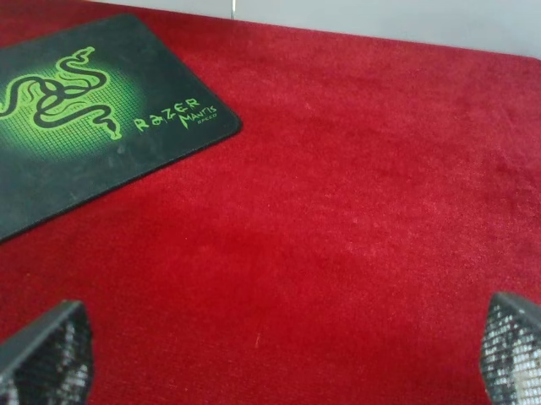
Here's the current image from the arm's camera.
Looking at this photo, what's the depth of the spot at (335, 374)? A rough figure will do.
Roughly 36cm
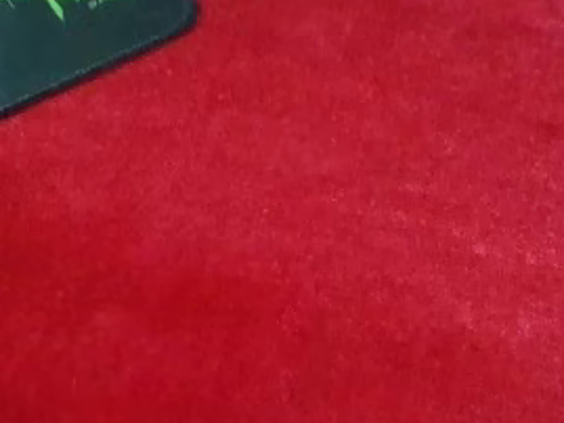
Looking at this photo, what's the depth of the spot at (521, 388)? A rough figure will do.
Roughly 42cm
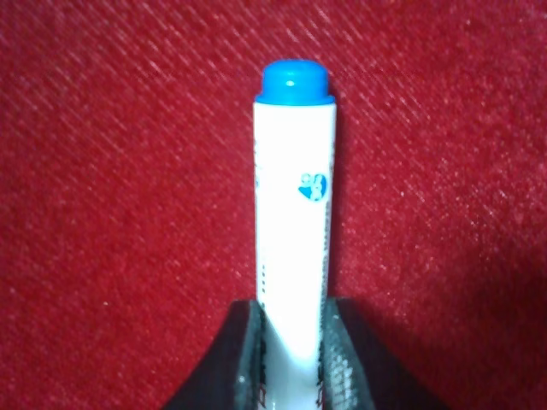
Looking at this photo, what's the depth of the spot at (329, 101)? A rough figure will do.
Roughly 10cm
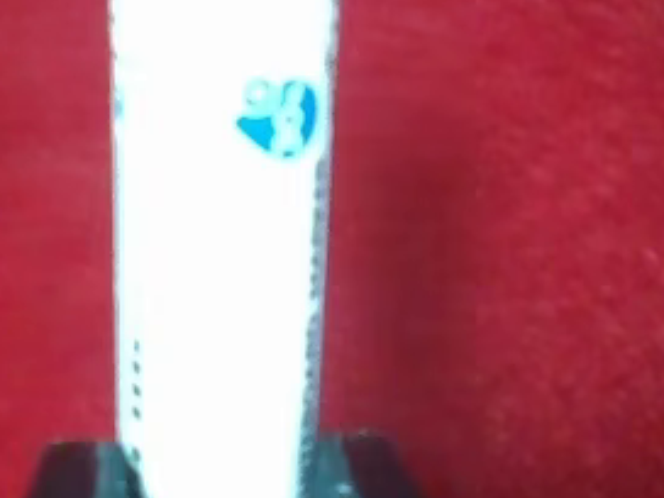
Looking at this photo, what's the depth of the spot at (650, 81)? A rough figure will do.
Roughly 22cm
